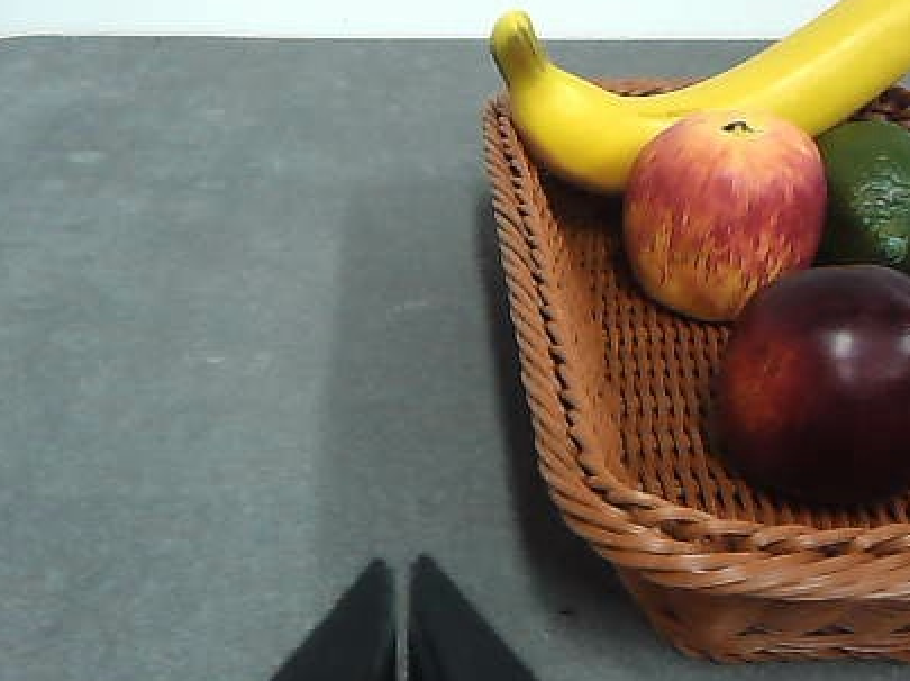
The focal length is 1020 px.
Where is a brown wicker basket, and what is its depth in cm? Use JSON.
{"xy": [747, 569], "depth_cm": 20.5}
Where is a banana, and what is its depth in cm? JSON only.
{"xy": [747, 82], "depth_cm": 40.3}
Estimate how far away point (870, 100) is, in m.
0.407
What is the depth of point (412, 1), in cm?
69.3
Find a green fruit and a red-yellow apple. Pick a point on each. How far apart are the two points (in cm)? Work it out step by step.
Green fruit: at (881, 192), depth ≈ 36.5 cm
Red-yellow apple: at (722, 212), depth ≈ 34.0 cm
Gap in the image plane ≈ 6.5 cm
Depth gap = 36.5 - 34.0 = 2.5 cm
Straight-line distance = √(gap in the image plane² + depth gap²) = √(6.5² + 2.5²) = 7.0 cm
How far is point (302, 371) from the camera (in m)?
0.365
